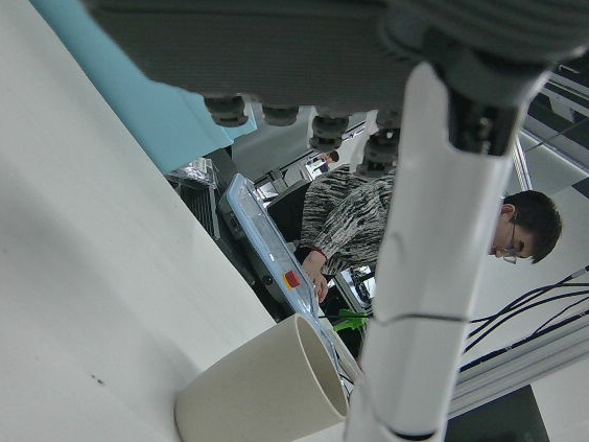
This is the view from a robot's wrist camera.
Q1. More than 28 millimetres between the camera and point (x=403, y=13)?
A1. Yes

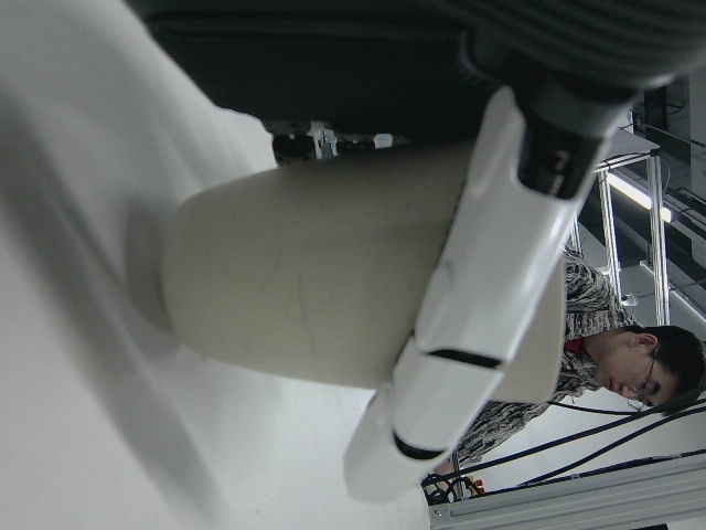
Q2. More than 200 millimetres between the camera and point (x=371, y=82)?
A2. No

